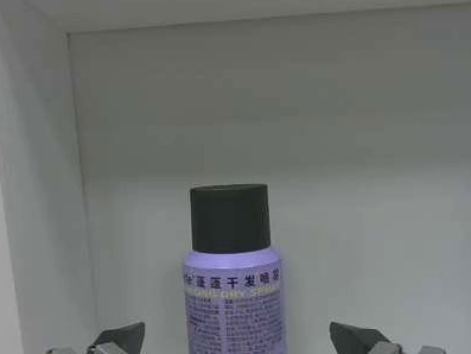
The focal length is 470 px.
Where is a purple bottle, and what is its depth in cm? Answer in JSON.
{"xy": [233, 267], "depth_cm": 18.9}
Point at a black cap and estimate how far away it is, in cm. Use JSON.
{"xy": [230, 214], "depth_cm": 18.9}
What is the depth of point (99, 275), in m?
0.27
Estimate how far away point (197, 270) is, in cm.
19.4
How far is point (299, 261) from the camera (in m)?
0.27
